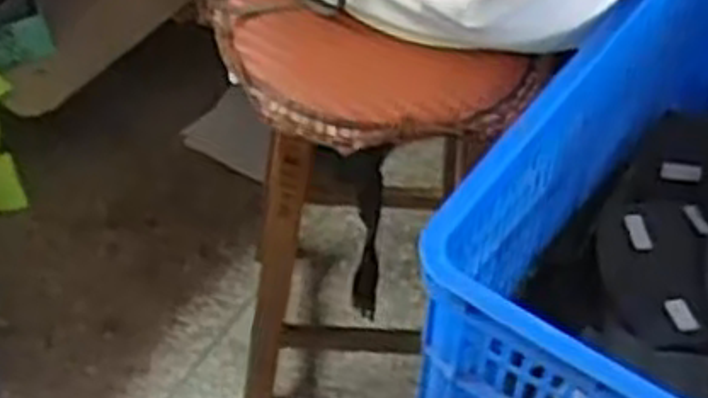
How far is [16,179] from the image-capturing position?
5.676 feet

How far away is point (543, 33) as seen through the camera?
3.248 feet

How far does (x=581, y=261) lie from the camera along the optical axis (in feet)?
3.725

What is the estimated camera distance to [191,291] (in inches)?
64.34

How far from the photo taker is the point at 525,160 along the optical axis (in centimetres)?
97.2

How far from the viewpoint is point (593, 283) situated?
44.19 inches

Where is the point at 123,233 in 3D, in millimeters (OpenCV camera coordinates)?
(-346, 52, 1687)

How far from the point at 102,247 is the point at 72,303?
107 mm

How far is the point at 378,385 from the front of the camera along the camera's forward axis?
4.952 feet

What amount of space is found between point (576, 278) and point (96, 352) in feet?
2.432

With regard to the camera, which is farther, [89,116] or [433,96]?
[89,116]

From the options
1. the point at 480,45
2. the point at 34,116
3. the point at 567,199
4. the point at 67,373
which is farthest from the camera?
the point at 34,116

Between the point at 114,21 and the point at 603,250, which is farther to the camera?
the point at 114,21

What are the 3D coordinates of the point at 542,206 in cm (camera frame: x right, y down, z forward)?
(17.2, 0.8, 106.2)

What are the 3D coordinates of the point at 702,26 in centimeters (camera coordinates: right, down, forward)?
(36.0, -17.8, 122.5)

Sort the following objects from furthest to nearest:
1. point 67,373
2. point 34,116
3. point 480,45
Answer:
1. point 34,116
2. point 67,373
3. point 480,45

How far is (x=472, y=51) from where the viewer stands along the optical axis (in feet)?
3.320

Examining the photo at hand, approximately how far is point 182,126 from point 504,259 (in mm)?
892

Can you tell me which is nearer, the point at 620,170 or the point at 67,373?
the point at 620,170

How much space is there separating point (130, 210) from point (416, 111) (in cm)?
92.4

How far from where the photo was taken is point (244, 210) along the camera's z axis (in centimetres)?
185.0

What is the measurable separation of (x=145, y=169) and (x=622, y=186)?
0.864 metres

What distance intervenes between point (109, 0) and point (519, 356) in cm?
118.1
